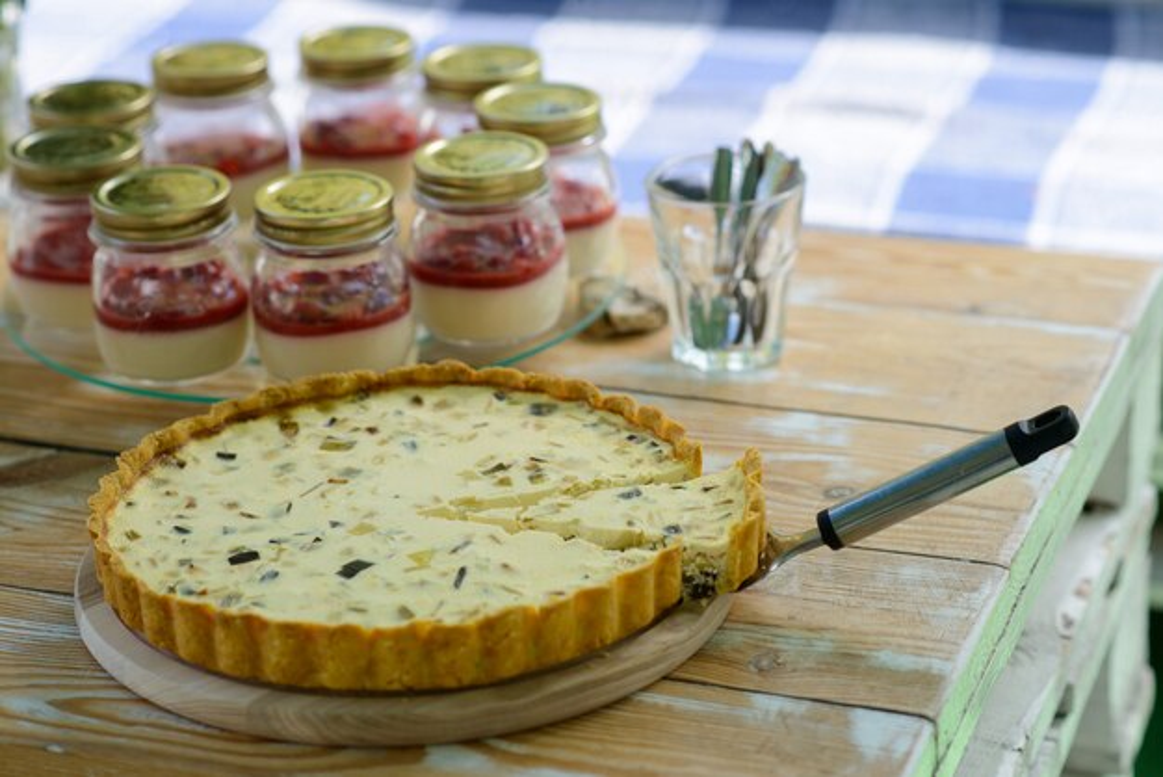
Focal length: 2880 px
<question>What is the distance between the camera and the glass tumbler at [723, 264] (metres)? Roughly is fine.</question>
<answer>Around 1.36 m.</answer>
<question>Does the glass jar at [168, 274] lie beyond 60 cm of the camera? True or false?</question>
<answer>True.</answer>
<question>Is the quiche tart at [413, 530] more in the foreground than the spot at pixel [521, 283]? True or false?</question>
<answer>True.</answer>
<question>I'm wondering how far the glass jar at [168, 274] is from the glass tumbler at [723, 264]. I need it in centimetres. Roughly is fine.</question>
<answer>Around 26 cm.</answer>
